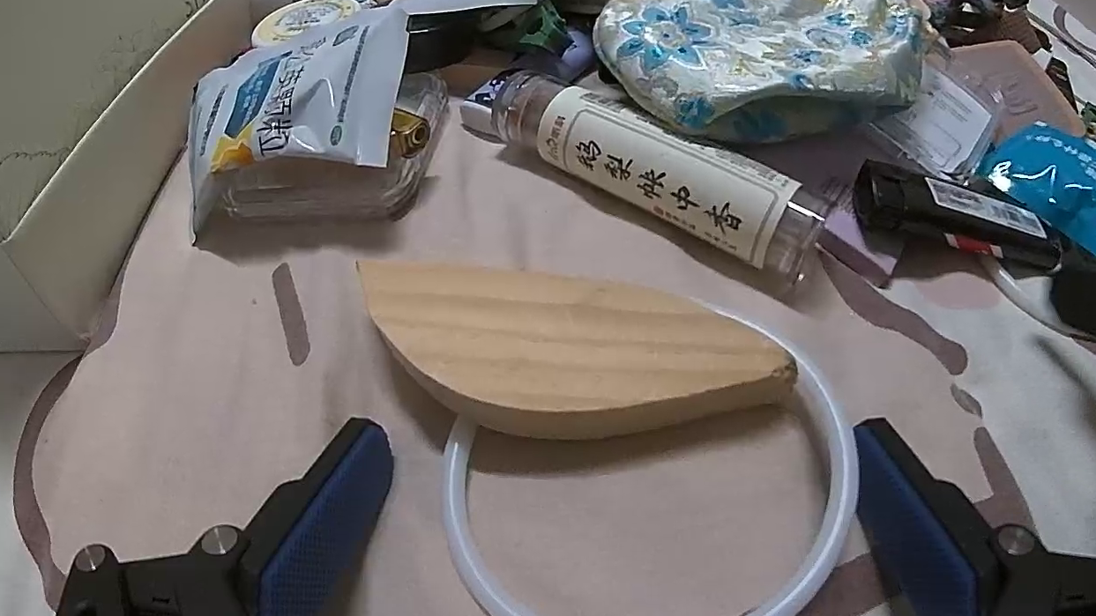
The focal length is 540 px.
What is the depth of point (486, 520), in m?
0.094
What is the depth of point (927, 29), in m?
0.161
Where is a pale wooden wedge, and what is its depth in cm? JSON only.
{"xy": [522, 352], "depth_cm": 10.2}
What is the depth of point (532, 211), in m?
0.153
